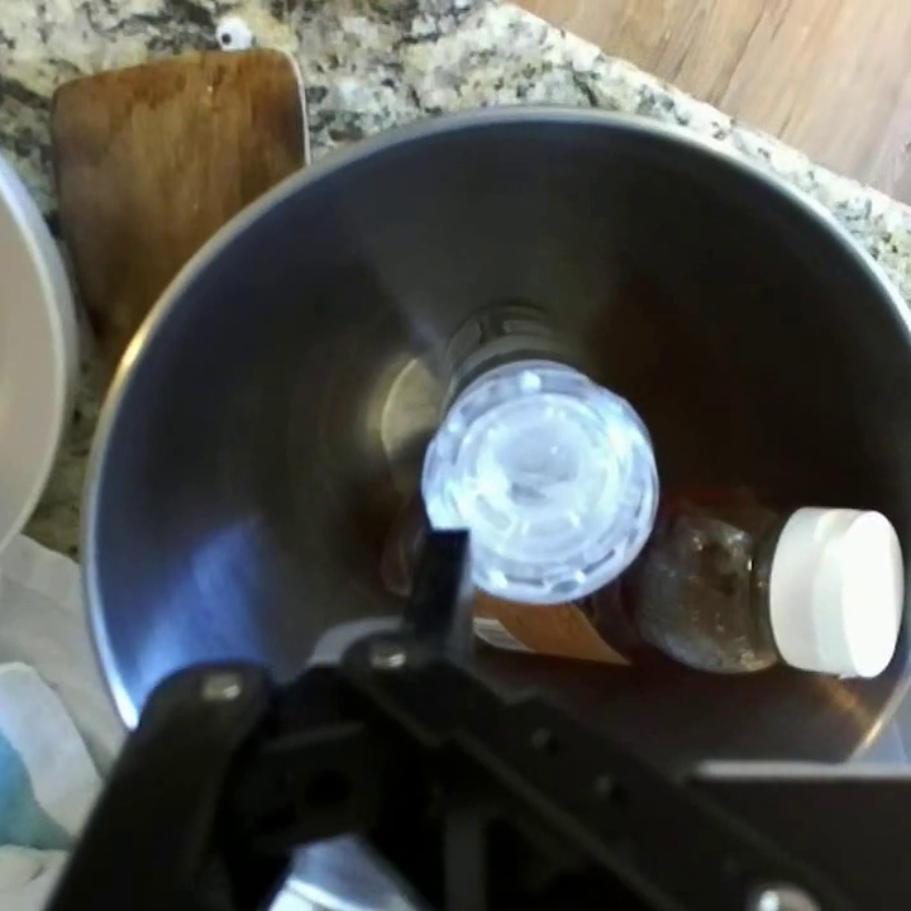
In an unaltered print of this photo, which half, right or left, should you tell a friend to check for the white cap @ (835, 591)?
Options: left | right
right
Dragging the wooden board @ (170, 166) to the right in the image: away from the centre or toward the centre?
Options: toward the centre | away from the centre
toward the centre
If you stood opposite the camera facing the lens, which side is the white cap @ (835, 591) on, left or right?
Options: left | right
left
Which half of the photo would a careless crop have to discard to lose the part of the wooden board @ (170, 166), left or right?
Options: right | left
left
